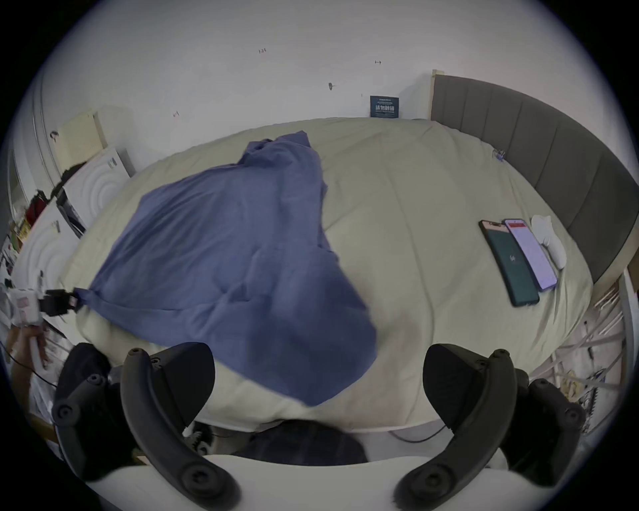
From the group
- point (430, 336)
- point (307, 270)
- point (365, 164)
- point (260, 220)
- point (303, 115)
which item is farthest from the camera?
point (303, 115)

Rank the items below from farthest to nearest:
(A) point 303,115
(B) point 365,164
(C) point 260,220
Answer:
(A) point 303,115, (B) point 365,164, (C) point 260,220

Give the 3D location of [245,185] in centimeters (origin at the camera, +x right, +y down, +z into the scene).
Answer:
(-15.9, -15.0, 36.8)

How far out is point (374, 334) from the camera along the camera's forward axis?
0.567 feet

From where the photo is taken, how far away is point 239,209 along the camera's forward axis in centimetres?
31.4

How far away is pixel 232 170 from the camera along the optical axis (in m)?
0.418

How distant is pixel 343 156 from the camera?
1.368ft

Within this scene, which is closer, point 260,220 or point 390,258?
point 390,258

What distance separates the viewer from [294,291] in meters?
0.206

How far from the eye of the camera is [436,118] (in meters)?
0.715

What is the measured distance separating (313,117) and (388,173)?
2.777 ft

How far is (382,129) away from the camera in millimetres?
570

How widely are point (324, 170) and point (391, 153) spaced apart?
7.63 inches

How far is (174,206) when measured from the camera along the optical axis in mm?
357

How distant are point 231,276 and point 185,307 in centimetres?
7.8

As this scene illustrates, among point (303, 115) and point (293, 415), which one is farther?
point (303, 115)

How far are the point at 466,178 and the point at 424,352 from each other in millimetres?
414

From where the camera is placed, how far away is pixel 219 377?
0.496ft

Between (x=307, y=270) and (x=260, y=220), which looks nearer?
(x=307, y=270)

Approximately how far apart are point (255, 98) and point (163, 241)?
0.995 m

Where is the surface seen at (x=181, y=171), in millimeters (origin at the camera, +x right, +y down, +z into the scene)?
(-509, -310, 532)

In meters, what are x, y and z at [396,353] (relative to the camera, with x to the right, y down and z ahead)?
(0.075, 0.095, 0.159)

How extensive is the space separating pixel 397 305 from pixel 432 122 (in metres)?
0.980
